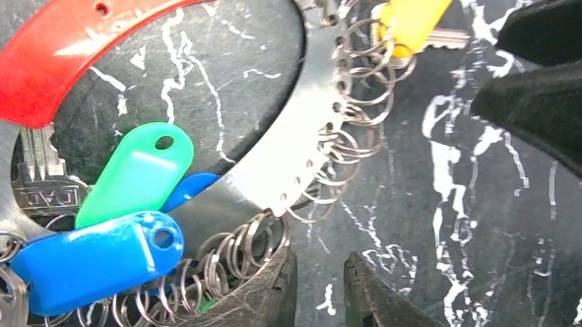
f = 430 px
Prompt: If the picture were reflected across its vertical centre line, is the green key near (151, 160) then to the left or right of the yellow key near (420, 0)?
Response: Right.

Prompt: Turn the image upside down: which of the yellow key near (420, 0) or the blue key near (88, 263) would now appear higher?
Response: The blue key.

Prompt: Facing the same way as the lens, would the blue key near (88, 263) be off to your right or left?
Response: Left.

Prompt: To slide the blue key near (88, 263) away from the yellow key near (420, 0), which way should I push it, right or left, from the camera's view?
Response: Left.

